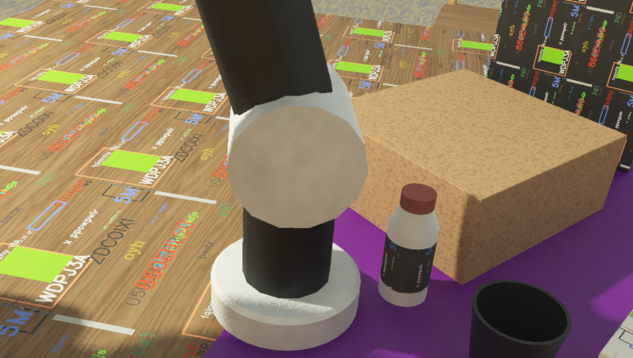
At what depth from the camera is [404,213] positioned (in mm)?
551

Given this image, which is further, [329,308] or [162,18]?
[162,18]

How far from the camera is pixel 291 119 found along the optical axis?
434 mm

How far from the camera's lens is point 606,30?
78.8 cm

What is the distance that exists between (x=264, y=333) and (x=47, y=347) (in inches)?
6.73

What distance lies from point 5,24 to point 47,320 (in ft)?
2.72

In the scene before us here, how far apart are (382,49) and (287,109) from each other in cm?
81.2

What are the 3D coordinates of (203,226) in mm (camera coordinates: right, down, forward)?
(-117, 49, 674)

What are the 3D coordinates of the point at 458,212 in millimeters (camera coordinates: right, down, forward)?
(130, 30, 595)

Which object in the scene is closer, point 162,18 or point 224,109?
point 224,109

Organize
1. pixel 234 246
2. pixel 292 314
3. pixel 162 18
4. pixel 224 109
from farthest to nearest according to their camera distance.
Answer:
pixel 162 18
pixel 224 109
pixel 234 246
pixel 292 314

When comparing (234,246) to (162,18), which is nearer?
(234,246)

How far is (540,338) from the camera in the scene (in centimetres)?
50.2

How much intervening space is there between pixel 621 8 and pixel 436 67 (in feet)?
1.32

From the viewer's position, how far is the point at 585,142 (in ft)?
2.26

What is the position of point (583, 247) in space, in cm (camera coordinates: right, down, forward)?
(28.1, 7.2, 68.8)

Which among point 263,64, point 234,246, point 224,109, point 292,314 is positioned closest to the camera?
point 263,64

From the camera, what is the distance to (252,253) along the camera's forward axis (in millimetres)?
525

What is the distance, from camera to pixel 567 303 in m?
0.61

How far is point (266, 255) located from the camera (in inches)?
20.26

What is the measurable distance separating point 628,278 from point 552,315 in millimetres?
203

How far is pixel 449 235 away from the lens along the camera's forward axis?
24.13 inches

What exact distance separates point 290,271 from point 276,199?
81mm
